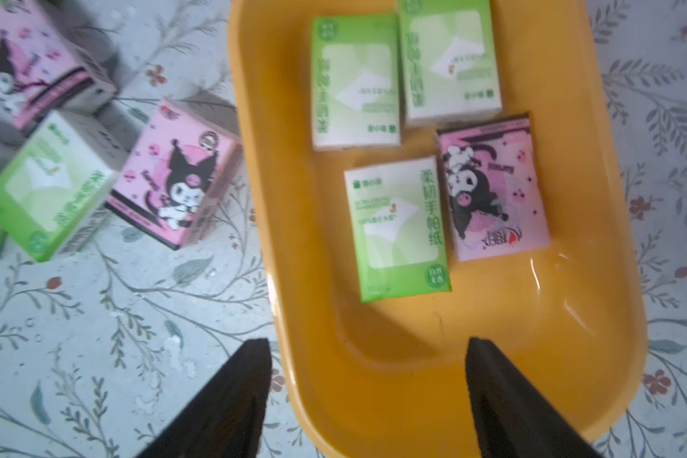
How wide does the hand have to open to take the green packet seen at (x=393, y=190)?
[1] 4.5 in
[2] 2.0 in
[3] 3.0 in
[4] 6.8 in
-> [2]
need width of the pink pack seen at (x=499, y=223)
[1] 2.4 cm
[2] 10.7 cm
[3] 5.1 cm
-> [3]
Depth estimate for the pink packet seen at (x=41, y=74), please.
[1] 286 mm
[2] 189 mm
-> [2]
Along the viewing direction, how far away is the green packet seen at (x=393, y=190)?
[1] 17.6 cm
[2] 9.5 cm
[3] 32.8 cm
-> [1]
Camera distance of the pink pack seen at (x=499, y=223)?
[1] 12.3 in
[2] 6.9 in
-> [2]
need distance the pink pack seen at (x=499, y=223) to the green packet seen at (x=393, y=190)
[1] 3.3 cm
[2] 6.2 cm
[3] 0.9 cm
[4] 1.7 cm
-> [2]
